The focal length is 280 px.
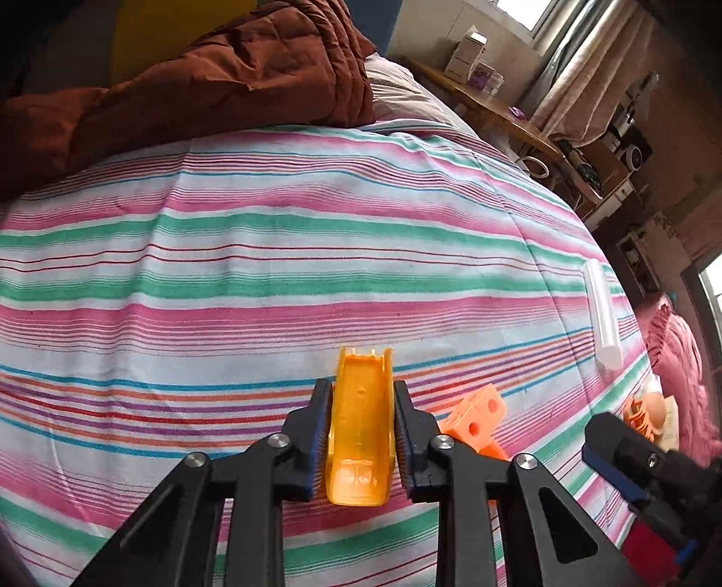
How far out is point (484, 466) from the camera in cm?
6.9

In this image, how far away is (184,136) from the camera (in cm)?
16.7

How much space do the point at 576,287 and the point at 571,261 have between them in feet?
0.169

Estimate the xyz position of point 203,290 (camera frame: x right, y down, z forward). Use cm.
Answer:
(-8.0, -1.3, 12.7)

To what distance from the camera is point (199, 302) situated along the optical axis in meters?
0.124

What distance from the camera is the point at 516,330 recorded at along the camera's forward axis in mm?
186

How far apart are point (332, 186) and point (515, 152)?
2.952ft

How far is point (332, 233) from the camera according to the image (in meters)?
0.170

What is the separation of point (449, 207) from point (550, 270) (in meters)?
0.140

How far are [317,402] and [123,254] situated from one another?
0.141m

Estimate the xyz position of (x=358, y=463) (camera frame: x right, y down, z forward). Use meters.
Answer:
(0.000, 0.054, 0.092)

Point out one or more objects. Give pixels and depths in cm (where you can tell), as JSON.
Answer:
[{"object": "striped bedspread", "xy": [315, 252], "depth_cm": 16.0}, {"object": "rust-brown quilt", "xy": [216, 86]}, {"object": "bed", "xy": [270, 252], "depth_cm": 15.0}]

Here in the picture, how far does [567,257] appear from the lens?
28.4 cm

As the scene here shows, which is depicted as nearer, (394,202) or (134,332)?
(134,332)

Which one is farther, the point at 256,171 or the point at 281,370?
the point at 256,171

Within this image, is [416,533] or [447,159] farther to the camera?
[447,159]

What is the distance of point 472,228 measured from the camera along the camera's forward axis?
22.6 cm

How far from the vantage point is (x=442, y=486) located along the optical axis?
6.5 centimetres
